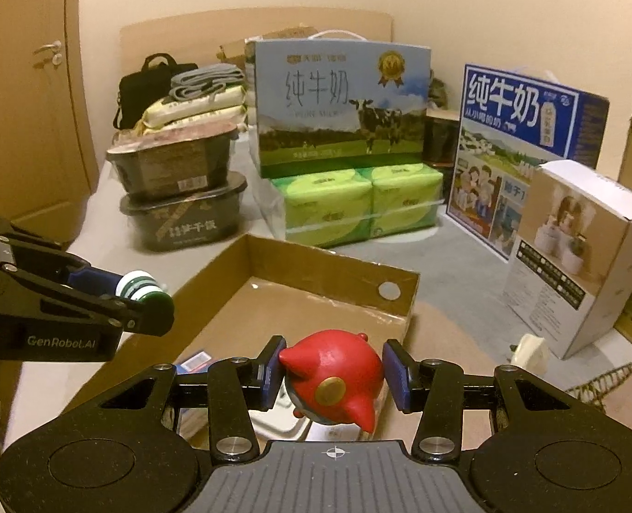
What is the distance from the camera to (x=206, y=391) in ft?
0.29

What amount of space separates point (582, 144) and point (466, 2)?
119.2cm

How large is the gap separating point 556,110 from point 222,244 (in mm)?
515

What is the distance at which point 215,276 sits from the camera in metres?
0.37

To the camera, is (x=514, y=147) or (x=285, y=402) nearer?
(x=285, y=402)

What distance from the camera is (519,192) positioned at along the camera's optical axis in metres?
0.42

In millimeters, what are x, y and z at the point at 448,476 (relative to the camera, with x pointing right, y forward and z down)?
(22, 47, 37)

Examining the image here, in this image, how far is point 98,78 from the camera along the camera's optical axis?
1162 mm

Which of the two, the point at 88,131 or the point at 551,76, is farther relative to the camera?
the point at 88,131

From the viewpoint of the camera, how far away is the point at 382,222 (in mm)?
514

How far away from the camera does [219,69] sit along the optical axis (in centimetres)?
100.7

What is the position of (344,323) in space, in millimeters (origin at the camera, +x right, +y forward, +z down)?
(31, 373, 74)

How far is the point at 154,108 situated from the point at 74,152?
2.323ft

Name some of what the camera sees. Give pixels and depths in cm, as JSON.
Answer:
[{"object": "jar", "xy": [144, 289], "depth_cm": 18.6}, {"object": "red round toy", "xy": [334, 380], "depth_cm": 11.7}]

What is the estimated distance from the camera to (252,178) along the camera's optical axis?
0.59m

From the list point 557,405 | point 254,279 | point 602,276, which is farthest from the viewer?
point 254,279

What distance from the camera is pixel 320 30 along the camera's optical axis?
4.546ft

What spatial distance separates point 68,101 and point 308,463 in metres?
1.74
